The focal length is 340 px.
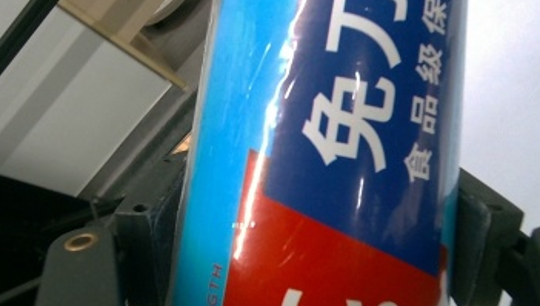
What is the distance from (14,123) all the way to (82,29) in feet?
1.266

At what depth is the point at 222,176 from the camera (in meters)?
0.063

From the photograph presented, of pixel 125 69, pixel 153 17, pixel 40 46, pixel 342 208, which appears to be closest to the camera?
pixel 342 208

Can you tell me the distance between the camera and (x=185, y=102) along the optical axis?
4.468 feet

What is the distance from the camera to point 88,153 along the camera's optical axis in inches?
51.26

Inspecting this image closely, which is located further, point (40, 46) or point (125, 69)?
point (125, 69)

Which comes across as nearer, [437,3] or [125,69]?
[437,3]

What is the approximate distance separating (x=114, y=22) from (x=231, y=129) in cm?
126.1

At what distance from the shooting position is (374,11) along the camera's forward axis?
0.060 m

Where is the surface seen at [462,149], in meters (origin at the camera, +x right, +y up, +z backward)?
(0.167, 0.003, -0.291)

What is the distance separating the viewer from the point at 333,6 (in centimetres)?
6.0

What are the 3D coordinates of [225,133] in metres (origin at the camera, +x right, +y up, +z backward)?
(-0.009, 0.004, -0.064)

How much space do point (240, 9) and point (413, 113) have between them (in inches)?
1.51

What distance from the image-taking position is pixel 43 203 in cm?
125.8

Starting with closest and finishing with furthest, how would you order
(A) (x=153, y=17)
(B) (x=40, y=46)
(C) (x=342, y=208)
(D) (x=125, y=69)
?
(C) (x=342, y=208) < (B) (x=40, y=46) < (D) (x=125, y=69) < (A) (x=153, y=17)

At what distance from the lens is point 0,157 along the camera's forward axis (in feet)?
3.673

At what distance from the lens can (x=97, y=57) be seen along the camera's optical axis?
1.113 m

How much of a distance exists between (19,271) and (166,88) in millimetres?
871

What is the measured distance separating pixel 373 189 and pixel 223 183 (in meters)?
0.027

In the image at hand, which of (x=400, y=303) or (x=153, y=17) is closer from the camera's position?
(x=400, y=303)

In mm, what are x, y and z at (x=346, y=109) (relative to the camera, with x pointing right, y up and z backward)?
(14, 8, -59)

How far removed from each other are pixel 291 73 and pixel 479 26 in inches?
13.43

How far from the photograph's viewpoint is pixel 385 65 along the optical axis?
6.0 centimetres
